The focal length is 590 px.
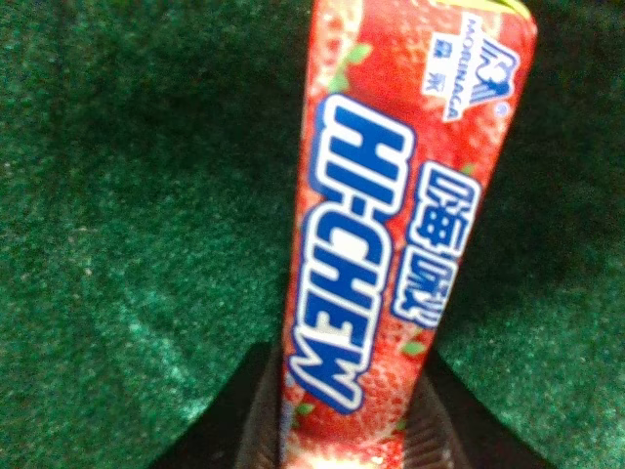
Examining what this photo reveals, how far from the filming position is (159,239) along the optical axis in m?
0.126

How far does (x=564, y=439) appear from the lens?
14.5cm

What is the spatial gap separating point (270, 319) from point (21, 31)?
7.5 cm

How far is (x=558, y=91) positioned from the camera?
4.53 inches

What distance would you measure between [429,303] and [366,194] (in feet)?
0.067

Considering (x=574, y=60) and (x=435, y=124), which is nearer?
(x=435, y=124)

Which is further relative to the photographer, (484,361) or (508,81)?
(484,361)

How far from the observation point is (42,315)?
0.438 feet

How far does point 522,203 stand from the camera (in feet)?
0.406

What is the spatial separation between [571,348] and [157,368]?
3.72 inches

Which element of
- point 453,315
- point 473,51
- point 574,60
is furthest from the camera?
point 453,315

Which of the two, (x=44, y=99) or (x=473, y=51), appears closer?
(x=473, y=51)

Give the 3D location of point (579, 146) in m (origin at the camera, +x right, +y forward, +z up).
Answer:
(0.053, 0.119, 0.017)

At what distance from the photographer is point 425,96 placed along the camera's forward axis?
78mm

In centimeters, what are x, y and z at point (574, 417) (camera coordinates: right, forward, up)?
(6.2, 14.2, -4.4)

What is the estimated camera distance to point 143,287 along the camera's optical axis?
5.13 inches

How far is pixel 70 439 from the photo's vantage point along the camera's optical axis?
145 millimetres

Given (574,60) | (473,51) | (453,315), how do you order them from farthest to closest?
(453,315) → (574,60) → (473,51)

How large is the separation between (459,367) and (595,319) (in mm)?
32

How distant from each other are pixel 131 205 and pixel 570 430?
11.4 centimetres

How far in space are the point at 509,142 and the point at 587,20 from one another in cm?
2.6

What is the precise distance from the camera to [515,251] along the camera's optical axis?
5.03 inches

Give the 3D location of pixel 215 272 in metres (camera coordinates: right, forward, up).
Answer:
(-0.021, 0.129, -0.009)
